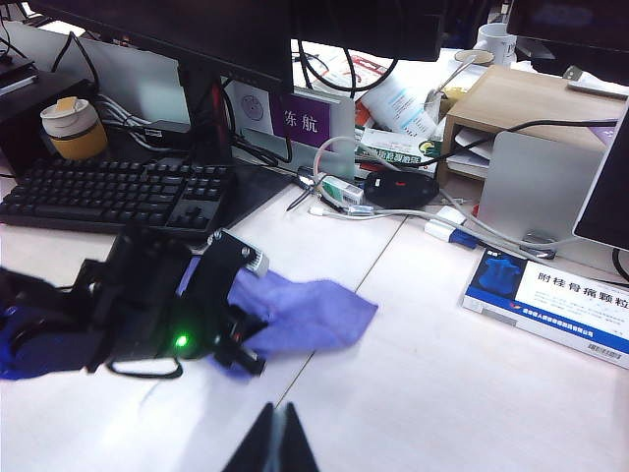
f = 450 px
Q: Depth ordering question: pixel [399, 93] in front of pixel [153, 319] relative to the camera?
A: nope
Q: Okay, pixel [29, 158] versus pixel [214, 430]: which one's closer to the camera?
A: pixel [214, 430]
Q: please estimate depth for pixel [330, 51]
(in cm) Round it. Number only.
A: 86
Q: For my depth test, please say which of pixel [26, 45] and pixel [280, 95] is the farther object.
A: pixel [26, 45]
